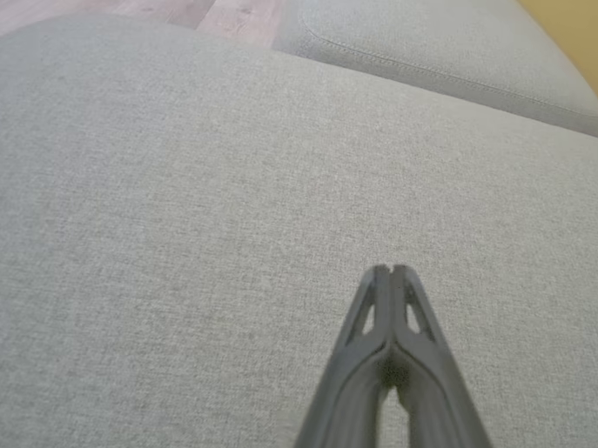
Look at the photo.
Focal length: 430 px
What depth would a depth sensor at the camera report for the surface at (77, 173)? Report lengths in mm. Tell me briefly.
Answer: Estimated at 269 mm.
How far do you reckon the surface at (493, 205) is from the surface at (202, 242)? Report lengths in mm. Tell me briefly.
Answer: About 202 mm, straight-line.
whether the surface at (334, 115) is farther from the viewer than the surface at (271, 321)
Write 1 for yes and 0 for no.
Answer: 1
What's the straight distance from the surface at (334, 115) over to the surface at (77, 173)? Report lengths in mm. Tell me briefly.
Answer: About 187 mm.
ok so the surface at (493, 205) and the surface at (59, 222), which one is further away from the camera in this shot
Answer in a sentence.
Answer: The surface at (493, 205) is the more distant one.
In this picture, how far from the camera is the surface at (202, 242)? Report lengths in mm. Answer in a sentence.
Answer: It's 242 mm away.
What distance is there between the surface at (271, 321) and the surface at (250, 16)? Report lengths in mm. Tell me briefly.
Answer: 1462 mm or so.
